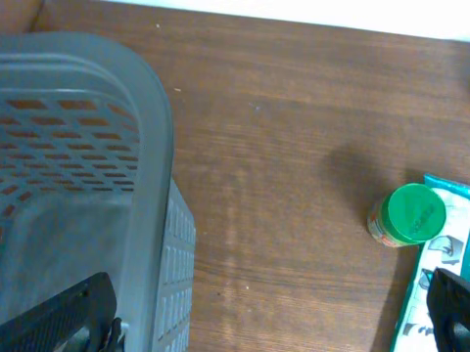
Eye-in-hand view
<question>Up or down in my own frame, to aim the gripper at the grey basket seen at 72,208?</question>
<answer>Down.</answer>
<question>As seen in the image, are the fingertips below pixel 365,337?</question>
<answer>No.</answer>
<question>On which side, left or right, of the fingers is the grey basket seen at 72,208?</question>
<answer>Left.</answer>
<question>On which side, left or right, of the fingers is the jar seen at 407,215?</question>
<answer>Right.</answer>
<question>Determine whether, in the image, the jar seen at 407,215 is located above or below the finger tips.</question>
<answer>Above.</answer>
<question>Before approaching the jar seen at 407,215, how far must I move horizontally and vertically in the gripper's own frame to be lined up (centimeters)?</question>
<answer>Right: 15.1 cm; down: 12.3 cm.</answer>
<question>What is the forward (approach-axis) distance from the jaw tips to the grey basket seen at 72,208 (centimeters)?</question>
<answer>28.3 cm.</answer>
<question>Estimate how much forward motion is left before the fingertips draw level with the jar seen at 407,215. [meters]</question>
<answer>0.229 m.</answer>
